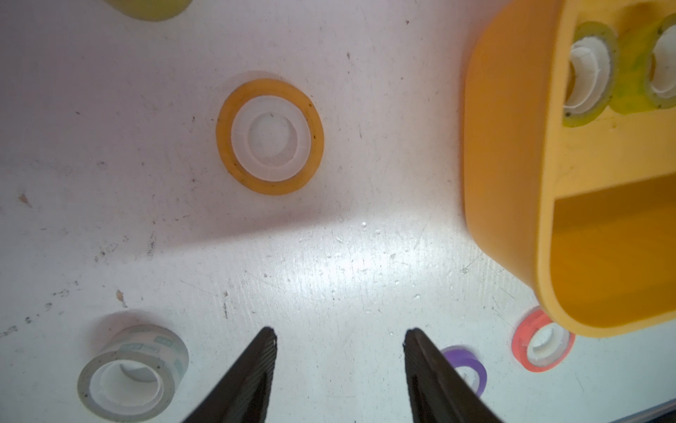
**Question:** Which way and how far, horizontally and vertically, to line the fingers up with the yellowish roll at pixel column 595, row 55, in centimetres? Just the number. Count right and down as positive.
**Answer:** 14.7, -10.1

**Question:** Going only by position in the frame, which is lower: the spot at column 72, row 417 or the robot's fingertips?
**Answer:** the spot at column 72, row 417

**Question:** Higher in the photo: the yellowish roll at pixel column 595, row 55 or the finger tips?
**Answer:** the yellowish roll at pixel column 595, row 55

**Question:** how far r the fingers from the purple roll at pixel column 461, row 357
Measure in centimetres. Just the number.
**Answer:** 13.9

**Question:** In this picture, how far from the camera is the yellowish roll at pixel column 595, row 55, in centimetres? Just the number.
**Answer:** 13.4

